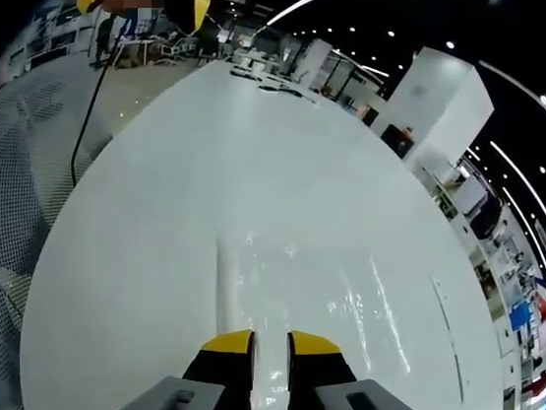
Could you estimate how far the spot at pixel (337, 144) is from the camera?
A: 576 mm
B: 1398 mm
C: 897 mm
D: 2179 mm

A

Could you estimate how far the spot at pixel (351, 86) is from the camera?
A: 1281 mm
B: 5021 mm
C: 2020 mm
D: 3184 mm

B

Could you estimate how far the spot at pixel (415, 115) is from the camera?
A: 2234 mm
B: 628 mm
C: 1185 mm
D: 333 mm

A

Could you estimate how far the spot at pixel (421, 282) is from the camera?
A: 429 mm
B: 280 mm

B

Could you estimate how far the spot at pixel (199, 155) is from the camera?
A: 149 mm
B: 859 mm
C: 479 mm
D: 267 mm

D

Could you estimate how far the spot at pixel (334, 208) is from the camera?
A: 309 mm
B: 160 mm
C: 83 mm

A

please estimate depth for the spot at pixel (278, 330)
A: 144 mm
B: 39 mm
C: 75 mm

A

